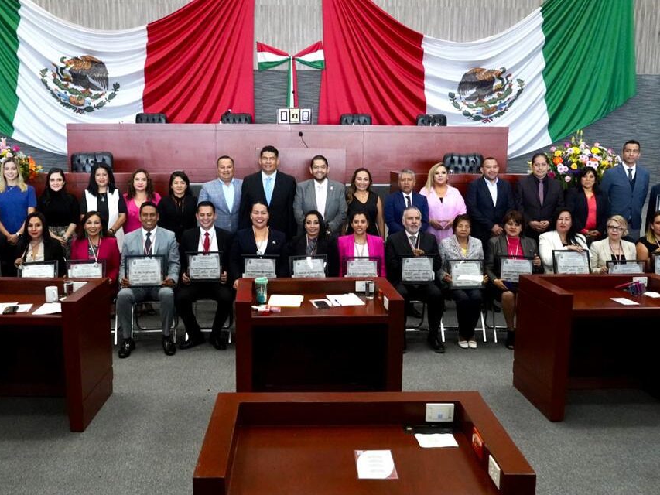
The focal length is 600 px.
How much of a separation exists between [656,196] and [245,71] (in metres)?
6.05

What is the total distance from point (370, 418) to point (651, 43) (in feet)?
34.5

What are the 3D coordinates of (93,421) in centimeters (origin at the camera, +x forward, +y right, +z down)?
(364, -145, 106)

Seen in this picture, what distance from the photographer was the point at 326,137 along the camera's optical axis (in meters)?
7.67

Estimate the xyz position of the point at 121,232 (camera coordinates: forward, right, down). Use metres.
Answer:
(6.02, -2.12, -0.15)

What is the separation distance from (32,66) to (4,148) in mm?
3487

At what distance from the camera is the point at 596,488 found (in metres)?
2.99

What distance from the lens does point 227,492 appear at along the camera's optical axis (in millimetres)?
1632

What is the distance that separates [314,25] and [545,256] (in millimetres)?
6038

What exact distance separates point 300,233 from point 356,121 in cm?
345

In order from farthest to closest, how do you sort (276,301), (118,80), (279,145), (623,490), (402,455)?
(118,80)
(279,145)
(276,301)
(623,490)
(402,455)

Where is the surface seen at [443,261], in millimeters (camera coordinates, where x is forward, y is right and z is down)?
(5399, 1006, 127)

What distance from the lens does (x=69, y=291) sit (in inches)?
147

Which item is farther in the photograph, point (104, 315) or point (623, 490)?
point (104, 315)

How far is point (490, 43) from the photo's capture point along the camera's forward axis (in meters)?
9.75

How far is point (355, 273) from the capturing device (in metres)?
4.83

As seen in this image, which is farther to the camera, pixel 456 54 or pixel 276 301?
pixel 456 54

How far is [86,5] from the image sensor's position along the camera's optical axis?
9492 mm

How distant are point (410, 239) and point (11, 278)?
3237 millimetres

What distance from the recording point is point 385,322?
3.50 meters

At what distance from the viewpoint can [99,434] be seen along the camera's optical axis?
3.46 m

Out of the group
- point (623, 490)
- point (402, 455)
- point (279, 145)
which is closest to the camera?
point (402, 455)

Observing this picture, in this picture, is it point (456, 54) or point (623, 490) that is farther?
point (456, 54)
